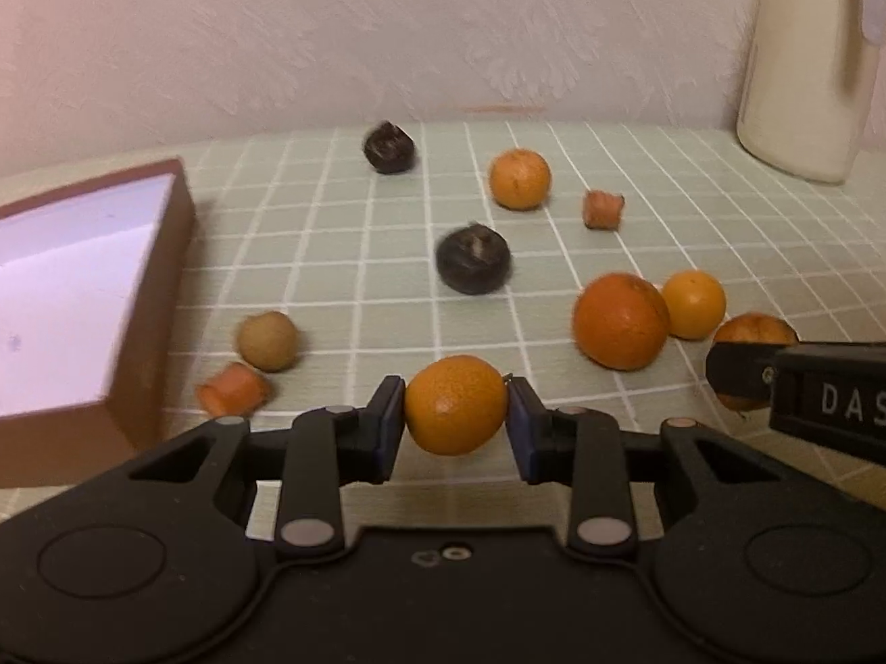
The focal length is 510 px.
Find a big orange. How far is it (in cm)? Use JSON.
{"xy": [622, 315], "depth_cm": 19.5}
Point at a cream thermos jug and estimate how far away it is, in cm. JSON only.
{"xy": [824, 7], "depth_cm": 29.5}
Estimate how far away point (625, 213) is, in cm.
32.0
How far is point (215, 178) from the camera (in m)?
0.362
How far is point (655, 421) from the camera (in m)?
0.187
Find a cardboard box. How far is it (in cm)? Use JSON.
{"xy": [51, 290], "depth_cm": 24.3}
